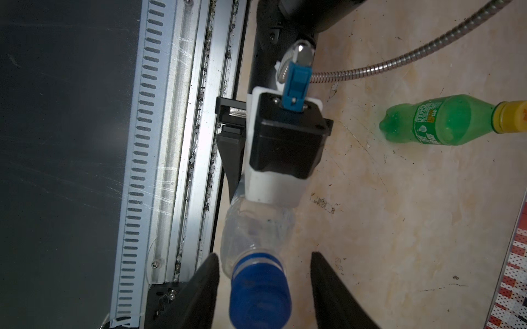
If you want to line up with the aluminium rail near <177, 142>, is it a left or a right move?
Left.
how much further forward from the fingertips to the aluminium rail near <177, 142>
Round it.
19 centimetres.
